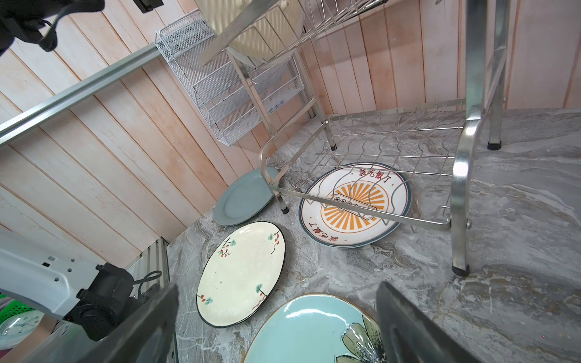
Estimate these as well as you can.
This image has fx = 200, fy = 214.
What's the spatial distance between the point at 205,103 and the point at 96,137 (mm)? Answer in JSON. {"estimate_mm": 314}
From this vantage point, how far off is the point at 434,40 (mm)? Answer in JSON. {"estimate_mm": 445}
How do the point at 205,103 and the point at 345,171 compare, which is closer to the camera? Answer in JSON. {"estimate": "point at 345,171"}
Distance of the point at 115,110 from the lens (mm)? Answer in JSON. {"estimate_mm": 581}
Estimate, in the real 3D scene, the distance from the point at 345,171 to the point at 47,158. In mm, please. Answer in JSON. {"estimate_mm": 769}
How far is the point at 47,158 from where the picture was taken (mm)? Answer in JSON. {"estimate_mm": 533}
